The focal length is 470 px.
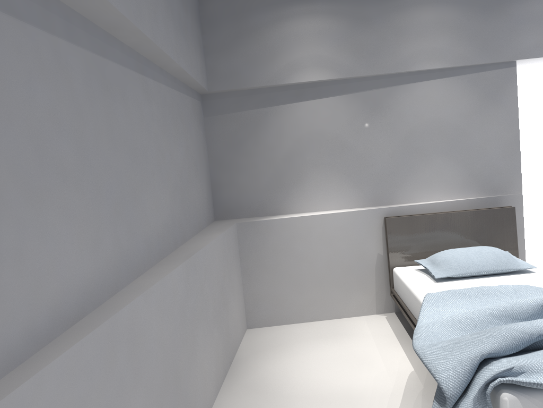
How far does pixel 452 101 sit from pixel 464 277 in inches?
59.5

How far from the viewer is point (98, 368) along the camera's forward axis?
1479mm

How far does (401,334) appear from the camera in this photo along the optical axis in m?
3.51

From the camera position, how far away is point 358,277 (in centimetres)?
395

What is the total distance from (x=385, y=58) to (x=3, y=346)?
350cm

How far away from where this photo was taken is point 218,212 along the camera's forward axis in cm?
414

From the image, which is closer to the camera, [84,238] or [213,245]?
[84,238]

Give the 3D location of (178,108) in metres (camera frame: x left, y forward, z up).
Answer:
(0.63, 3.22, 0.66)

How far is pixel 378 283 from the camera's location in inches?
156

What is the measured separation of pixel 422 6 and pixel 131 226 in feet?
9.97

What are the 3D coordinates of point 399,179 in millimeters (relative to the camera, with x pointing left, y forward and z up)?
(-1092, 4025, 207)

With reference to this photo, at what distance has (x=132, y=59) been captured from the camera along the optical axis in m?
2.36

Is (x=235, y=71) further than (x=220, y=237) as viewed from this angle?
Yes

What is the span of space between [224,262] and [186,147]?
85 cm

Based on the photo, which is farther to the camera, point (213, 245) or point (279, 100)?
point (279, 100)

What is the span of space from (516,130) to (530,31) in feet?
2.64

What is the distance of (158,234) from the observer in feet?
8.25

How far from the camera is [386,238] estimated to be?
3909 millimetres

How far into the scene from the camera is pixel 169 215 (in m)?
2.77

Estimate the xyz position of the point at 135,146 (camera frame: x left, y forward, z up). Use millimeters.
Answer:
(661, 2285, 280)

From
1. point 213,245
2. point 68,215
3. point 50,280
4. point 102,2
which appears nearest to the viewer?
point 50,280

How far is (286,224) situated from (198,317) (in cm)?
146

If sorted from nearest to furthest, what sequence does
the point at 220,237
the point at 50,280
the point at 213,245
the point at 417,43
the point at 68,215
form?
the point at 50,280
the point at 68,215
the point at 213,245
the point at 220,237
the point at 417,43
